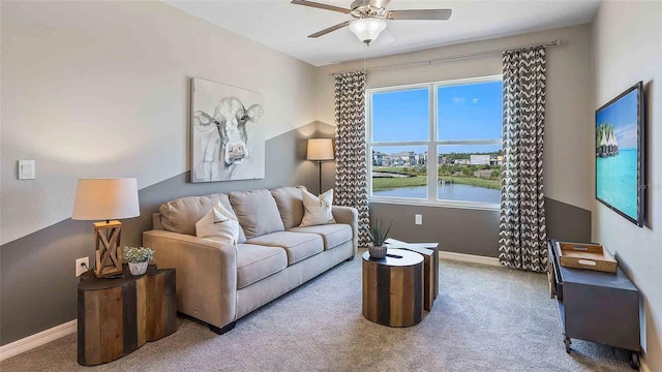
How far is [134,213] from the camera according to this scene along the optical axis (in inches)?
93.8

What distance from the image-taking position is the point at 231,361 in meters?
2.14

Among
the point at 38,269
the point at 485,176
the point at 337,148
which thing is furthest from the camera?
the point at 337,148

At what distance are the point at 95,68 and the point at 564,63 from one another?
4316 millimetres

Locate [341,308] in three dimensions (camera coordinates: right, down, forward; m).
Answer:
(0.09, 1.01, 2.89)

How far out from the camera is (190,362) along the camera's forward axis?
2123mm

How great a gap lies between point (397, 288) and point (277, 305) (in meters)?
1.05

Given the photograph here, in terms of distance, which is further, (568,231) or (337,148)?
(337,148)

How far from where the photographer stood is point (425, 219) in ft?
14.7

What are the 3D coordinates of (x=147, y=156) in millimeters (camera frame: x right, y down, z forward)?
(-1565, -251, 2994)

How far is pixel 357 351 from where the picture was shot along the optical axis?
2238mm

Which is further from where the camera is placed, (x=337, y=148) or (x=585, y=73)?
(x=337, y=148)

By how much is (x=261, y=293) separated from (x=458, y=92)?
10.8 feet

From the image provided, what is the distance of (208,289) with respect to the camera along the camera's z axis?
2445 millimetres

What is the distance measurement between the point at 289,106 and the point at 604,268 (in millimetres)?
3699

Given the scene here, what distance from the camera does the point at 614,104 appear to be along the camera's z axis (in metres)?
2.48

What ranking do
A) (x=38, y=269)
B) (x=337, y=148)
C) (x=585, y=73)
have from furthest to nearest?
1. (x=337, y=148)
2. (x=585, y=73)
3. (x=38, y=269)

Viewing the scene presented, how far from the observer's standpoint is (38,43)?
230 cm

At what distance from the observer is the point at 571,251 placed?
287cm

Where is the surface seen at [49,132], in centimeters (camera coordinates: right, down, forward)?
(-189, -36, 236)

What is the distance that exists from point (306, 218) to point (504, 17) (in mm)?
2873

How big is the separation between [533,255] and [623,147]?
1821 mm

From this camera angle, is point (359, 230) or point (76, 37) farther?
point (359, 230)
